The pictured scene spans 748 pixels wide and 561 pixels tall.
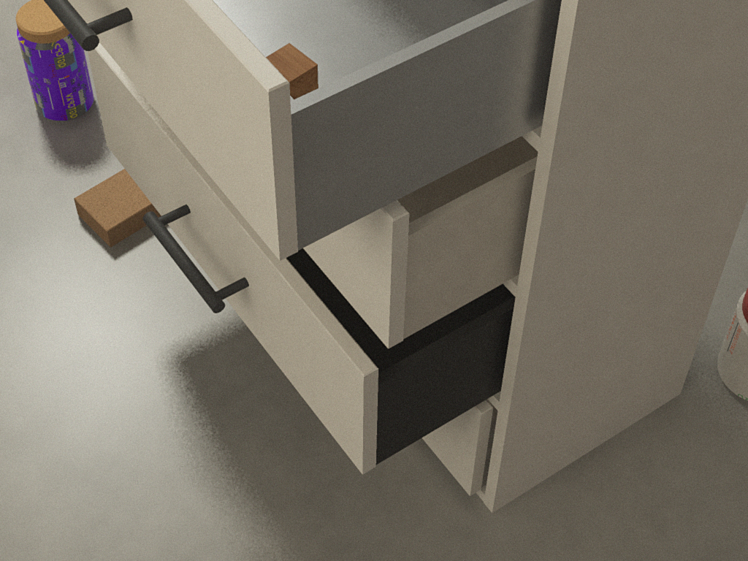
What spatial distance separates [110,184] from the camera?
1.358 meters

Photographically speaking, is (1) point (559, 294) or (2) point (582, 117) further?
(1) point (559, 294)

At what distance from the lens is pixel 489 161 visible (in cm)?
99.9

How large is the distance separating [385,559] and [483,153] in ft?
1.498

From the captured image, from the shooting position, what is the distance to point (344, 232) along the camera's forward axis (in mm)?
867

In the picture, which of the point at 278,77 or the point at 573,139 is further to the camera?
the point at 573,139

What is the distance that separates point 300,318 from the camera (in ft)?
3.147

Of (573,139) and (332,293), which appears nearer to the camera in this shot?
(573,139)

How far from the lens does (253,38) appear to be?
33.98 inches

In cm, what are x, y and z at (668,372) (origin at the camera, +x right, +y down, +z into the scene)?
(25.9, 8.1, 118.6)

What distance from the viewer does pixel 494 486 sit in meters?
1.131

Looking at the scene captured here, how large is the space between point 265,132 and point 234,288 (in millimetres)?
357

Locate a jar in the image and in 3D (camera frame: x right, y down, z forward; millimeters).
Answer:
(53,63), at (-327, -221, 1378)

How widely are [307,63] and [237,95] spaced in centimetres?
13.1

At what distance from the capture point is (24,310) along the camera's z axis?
1.292 m

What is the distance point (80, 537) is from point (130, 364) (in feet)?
0.589

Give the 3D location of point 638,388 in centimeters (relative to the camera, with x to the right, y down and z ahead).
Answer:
(22.8, 9.3, 116.7)

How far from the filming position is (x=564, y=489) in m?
1.179
